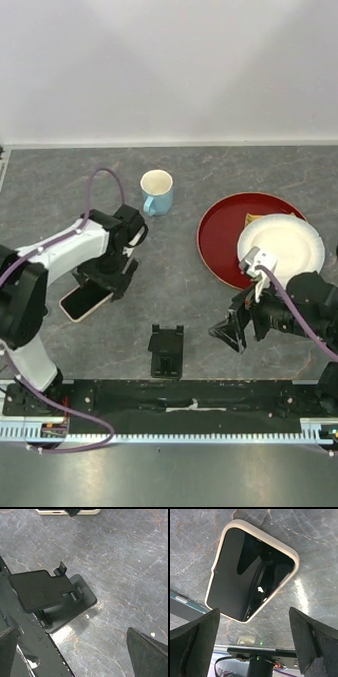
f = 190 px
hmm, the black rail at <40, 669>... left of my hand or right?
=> left
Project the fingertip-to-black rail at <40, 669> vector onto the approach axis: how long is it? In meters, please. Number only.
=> 0.060
